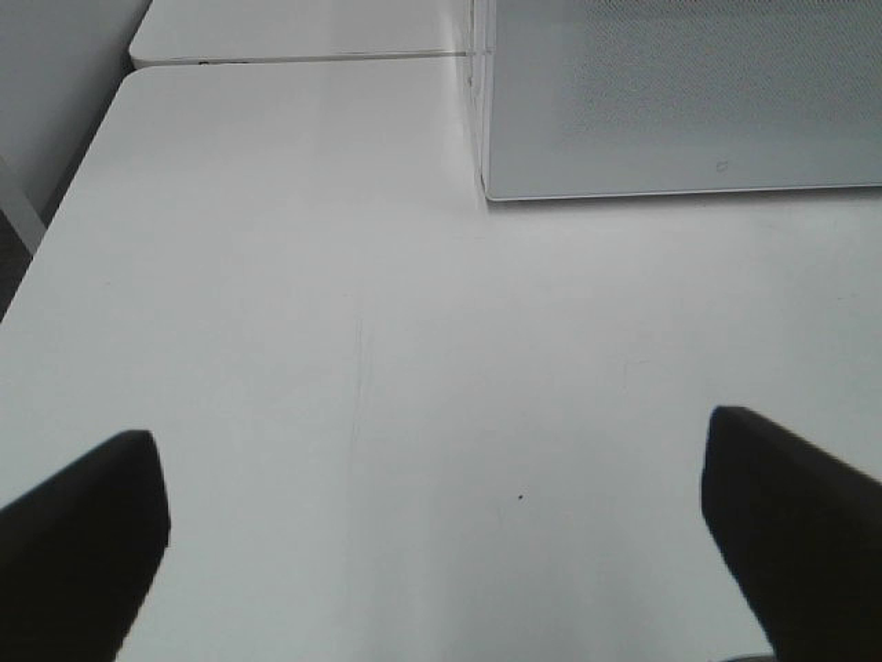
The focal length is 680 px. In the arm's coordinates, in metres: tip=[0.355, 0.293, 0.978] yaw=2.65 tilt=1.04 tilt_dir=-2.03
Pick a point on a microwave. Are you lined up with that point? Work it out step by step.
Microwave: at (604, 97)
Going straight down, the gripper lands: below the image
Gap right in the image ≈ 0.109 m
Gap up in the image ≈ 0.352 m
Image right, in the arm's axes = (cos(yaw), sin(yaw)) = (cos(2.65), sin(2.65)) = (-0.882, 0.472)
Image up, in the arm's axes = (-sin(yaw), cos(yaw)) = (-0.472, -0.882)
Move = gap right × image right + gap up × image up = 0.109 × (-0.882, 0.472) + 0.352 × (-0.472, -0.882) = (-0.262, -0.259) m
New position = tip + move = (0.355, 0.293) + (-0.262, -0.259) = (0.093, 0.034) m
Length of the move = √((-0.262)² + (-0.259)²) = 0.368 m
Lined up (within 0.02 m)? 0.368 ≥ 0.02, so no
